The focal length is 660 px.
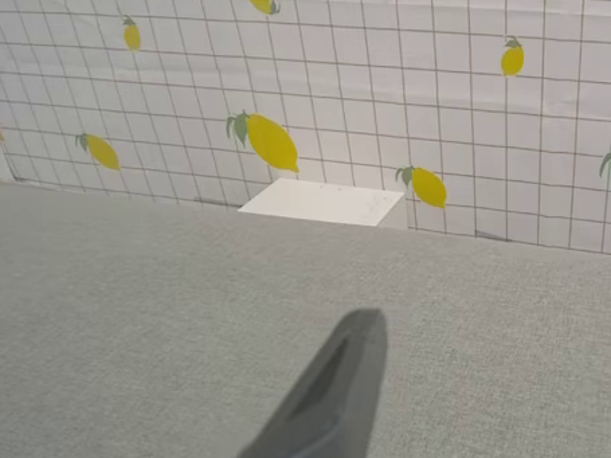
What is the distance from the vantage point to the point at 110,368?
370 millimetres

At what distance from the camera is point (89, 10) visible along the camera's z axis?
1.151 m

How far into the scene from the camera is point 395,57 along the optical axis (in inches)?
36.72

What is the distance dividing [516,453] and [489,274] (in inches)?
6.03

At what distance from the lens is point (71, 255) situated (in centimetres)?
49.2

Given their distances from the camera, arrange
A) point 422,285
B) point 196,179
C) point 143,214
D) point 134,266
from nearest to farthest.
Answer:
1. point 422,285
2. point 134,266
3. point 143,214
4. point 196,179

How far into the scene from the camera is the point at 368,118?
3.281 ft

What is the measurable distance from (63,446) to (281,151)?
0.816m

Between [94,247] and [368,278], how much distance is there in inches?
7.75

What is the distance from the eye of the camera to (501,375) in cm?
31.0

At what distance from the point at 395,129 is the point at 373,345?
0.905 meters

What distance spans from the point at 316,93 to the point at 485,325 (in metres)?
0.723

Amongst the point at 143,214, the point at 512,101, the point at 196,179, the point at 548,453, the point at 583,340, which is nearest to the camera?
the point at 548,453

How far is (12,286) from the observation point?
18.23 inches

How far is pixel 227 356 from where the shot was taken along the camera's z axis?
0.363 m

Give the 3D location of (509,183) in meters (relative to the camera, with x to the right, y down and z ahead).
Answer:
(0.291, -0.069, 0.933)

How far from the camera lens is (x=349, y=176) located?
1066 mm

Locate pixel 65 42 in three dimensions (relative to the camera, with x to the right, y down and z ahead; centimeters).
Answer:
(-36.7, -29.5, 121.0)

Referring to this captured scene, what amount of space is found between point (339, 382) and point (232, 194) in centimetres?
110.9

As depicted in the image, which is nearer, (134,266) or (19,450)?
(19,450)

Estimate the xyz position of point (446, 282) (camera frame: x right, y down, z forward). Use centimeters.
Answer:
(8.4, 3.2, 39.7)

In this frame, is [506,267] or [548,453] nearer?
[548,453]

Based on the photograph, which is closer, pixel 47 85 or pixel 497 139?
pixel 497 139
